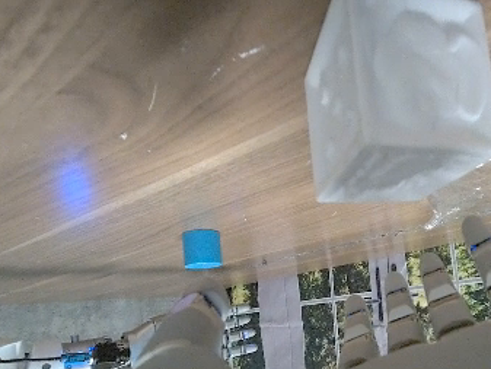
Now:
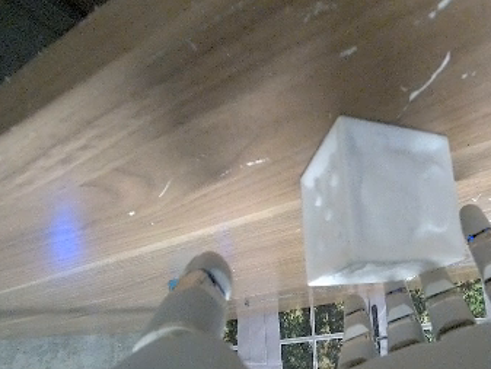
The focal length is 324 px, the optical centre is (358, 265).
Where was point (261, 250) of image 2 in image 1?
[271, 190]
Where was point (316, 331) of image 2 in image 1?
[336, 292]
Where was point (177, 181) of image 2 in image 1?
[164, 85]
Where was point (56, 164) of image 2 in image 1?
[22, 57]
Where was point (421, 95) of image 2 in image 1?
out of view
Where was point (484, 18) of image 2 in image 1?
out of view
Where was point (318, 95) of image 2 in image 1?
out of view
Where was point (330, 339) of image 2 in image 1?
[349, 299]
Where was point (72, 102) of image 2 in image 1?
out of view
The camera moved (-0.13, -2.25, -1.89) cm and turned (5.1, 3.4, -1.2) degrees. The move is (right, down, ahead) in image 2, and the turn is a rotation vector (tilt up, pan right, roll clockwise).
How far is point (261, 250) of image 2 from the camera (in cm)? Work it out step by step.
Match in image 1: (271, 190)
Lens distortion: small, but non-square pixels can throw off triangulation
Depth ≈ 29.2 cm
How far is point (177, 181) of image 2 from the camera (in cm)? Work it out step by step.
Match in image 1: (164, 85)
Lens distortion: small, but non-square pixels can throw off triangulation
Depth ≈ 15.9 cm
